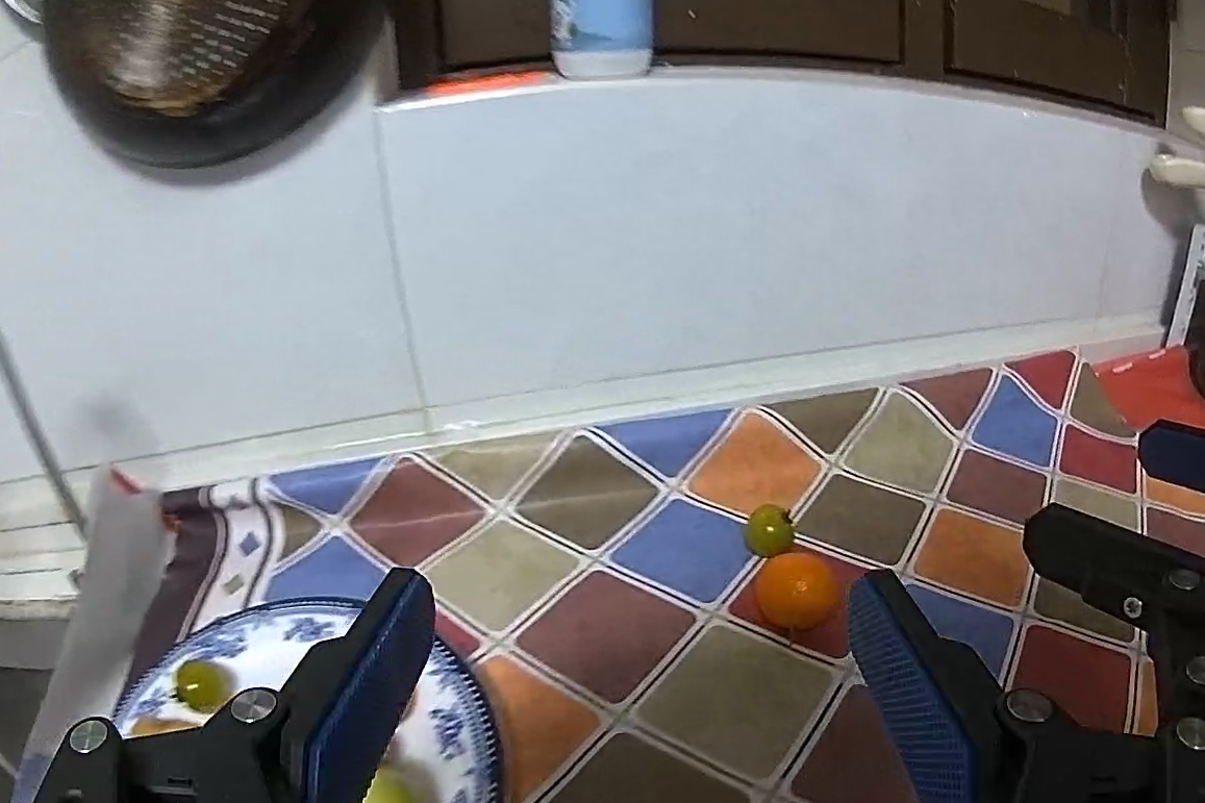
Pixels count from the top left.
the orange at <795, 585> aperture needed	3.7 cm.
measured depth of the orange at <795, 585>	27.8 cm.
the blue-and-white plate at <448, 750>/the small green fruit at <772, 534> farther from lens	The small green fruit.
